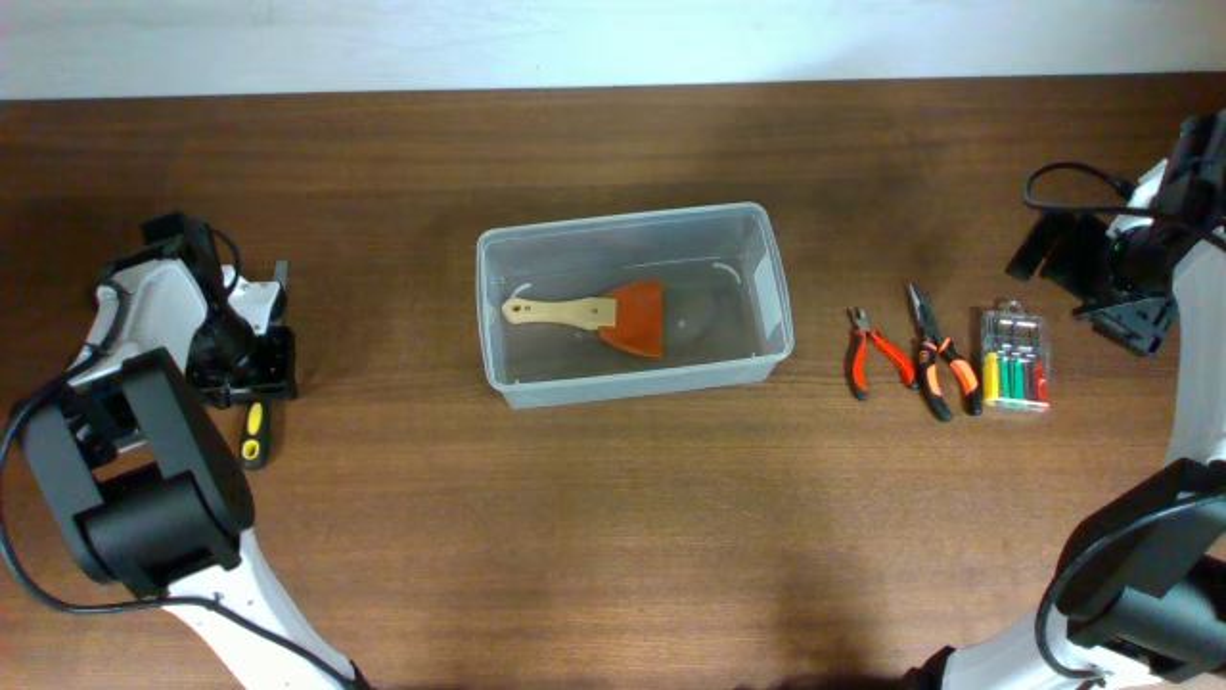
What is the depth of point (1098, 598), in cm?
47.6
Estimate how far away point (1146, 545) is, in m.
0.451
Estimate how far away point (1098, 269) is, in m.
0.700
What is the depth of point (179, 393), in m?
0.521
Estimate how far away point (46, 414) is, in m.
0.509
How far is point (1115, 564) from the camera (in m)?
0.468
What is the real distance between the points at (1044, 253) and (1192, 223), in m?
0.180
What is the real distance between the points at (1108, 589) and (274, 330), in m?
0.746
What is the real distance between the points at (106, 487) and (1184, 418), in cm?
63.8
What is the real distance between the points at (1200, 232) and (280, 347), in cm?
77.4
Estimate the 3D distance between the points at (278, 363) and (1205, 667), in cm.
77.7
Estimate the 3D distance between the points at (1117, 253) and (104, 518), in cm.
73.2
